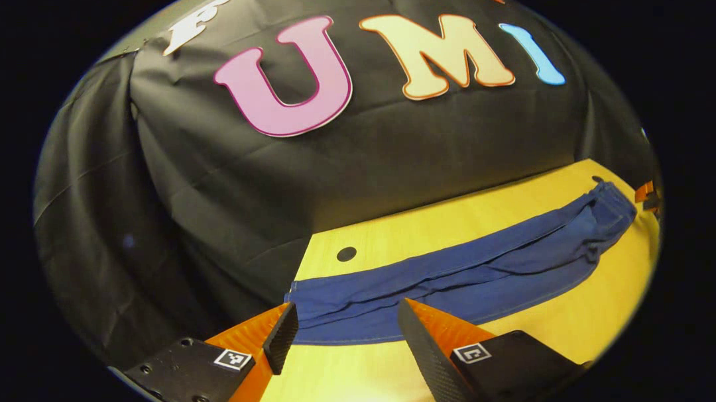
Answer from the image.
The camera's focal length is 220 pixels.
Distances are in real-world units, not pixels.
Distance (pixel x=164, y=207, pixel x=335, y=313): 677 mm.
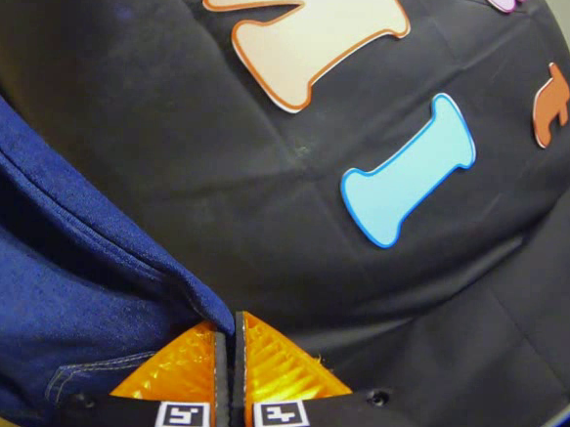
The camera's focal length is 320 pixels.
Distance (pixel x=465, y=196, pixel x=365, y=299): 303 mm.
